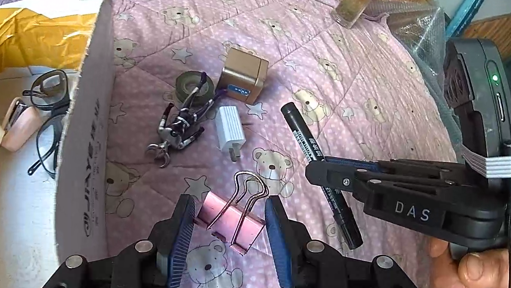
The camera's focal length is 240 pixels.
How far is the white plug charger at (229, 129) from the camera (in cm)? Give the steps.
Actual size ~ 6.1 cm
Endpoints: (225, 105), (235, 161)
Size in the image = sqrt((235 - 225)**2 + (161 - 105)**2) = 57 px
Depth = focal length * actual size / size in the image = 240 * 6.1 / 57 = 25.7 cm
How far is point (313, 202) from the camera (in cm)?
26.5
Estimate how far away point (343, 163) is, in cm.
17.1
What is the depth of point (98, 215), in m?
0.162
